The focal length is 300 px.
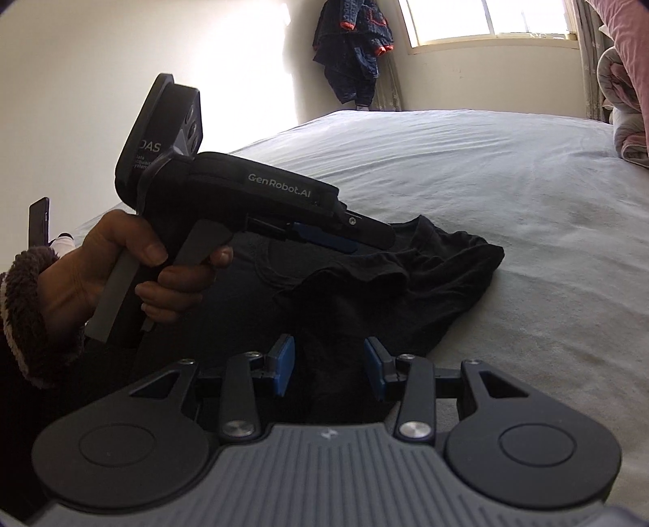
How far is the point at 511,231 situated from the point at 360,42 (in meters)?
2.357

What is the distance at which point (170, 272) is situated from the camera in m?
0.187

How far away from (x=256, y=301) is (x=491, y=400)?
8.68 inches

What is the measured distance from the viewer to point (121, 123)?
1.337 metres

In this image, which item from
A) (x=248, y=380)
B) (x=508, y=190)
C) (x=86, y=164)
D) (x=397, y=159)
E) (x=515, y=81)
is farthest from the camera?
(x=515, y=81)

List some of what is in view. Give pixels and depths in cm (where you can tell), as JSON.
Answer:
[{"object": "bright window", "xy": [486, 19]}, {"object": "dark jacket", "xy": [353, 44], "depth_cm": 185.5}]

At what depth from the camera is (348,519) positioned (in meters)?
0.035

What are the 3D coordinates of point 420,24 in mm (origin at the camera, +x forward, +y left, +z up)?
(1812, -779, 2046)

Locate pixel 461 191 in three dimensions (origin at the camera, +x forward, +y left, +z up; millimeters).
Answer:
(362, -178, 102)

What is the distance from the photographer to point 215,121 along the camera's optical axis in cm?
177.4

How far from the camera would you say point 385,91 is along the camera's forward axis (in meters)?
2.249

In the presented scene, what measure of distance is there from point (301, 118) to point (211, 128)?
756 mm

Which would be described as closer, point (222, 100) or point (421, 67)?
point (222, 100)

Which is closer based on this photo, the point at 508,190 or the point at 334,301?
the point at 334,301

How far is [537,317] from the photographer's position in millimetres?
165

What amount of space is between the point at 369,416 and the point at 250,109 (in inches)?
88.34

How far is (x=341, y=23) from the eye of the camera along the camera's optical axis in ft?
5.685

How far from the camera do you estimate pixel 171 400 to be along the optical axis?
6.4cm
